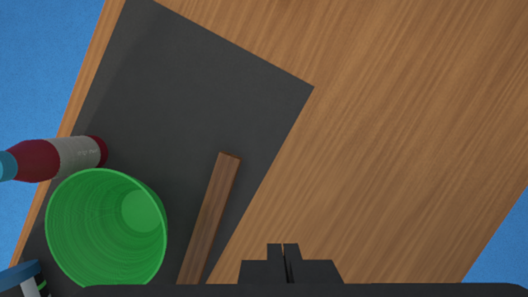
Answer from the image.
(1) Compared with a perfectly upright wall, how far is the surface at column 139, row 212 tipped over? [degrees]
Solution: Approx. 90 deg
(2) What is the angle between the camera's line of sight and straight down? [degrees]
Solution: Approx. 10 deg
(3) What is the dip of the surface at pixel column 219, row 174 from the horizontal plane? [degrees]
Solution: Approx. 0 deg
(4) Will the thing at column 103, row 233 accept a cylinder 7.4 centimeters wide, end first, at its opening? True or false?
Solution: True
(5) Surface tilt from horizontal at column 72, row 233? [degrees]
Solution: Approx. 62 deg
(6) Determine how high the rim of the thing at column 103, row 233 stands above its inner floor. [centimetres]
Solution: Approx. 7.3 centimeters
